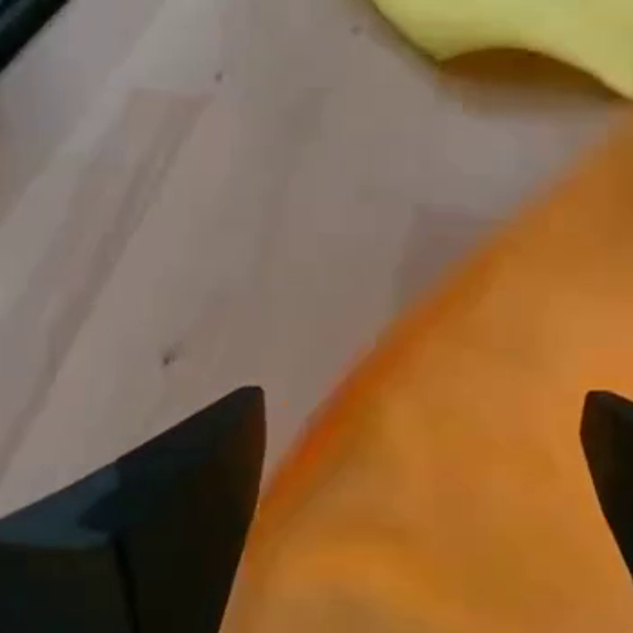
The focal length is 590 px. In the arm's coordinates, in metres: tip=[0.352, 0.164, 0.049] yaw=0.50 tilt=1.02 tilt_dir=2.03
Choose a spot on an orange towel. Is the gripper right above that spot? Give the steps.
Orange towel: at (559, 419)
Going straight down, the gripper lands at: (403, 531)
Gap right in the picture ~ 0.048 m
Gap up in the picture ~ 0.034 m
Picture right, in the arm's axes = (cos(yaw), sin(yaw)) = (cos(0.50), sin(0.50)) = (0.878, 0.479)
Picture up, in the arm's axes = (-sin(yaw), cos(yaw)) = (-0.479, 0.878)
Move = gap right * picture right + gap up * picture up = 0.048 * (0.878, 0.479) + 0.034 * (-0.479, 0.878) = (0.026, 0.053) m
Goal = tip + move = (0.352, 0.164) + (0.026, 0.053) = (0.378, 0.217) m
Length of the move = sqrt(0.026**2 + 0.053**2) = 0.059 m
Lined up (within 0.02 m)? 0.059 >= 0.02, so no
